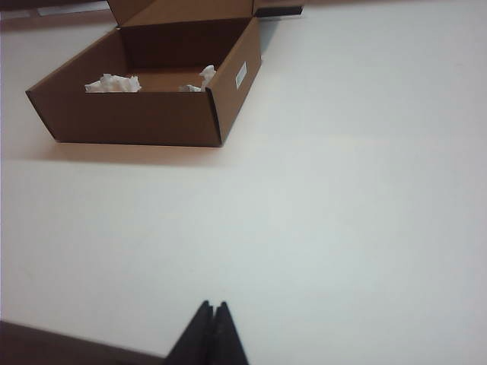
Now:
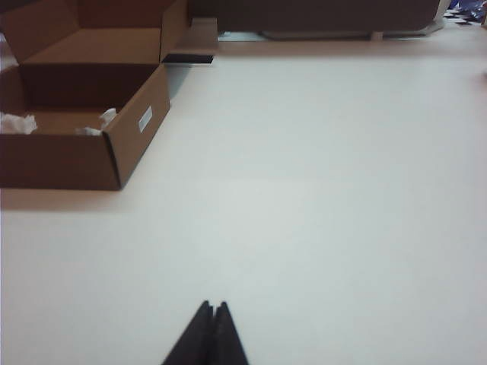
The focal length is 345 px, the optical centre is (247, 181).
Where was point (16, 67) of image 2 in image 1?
[117, 31]
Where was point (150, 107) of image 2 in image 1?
[245, 63]
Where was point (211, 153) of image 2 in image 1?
[308, 109]
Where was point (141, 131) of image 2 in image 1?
[237, 87]
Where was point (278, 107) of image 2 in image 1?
[381, 57]
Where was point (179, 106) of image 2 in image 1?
[270, 62]
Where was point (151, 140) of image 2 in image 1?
[245, 97]
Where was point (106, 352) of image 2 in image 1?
[221, 298]
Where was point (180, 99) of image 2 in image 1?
[271, 54]
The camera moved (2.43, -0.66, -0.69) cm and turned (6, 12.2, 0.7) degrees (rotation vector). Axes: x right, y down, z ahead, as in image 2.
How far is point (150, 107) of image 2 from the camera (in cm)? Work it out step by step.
Match in image 1: (245, 63)
Lens distortion: small
With the camera's turn undone = (245, 63) rotated by (-6, -12.2, -0.7) degrees = (170, 100)
Shift in x = 170 − 150 = 20 px
Pixels from centre = 170 − 247 = -77 px
Depth = (focal length × move right − pixels from centre × move ahead) ÷ shift = (345 × 2.43 − (-77) × (-0.69)) ÷ 20 = (838.35 − 53.13) ÷ 20 = 785.22 ÷ 20 = 39.3 cm
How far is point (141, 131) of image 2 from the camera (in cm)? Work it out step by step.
Match in image 1: (237, 87)
Lens distortion: small
With the camera's turn undone = (237, 87) rotated by (-6, -12.2, -0.7) degrees = (162, 123)
Shift in x = 162 − 141 = 21 px
Pixels from centre = 162 − 247 = -85 px
Depth = (focal length × move right − pixels from centre × move ahead) ÷ shift = (345 × 2.43 − (-85) × (-0.69)) ÷ 21 = (838.35 − 58.65) ÷ 21 = 779.7 ÷ 21 = 37.1 cm
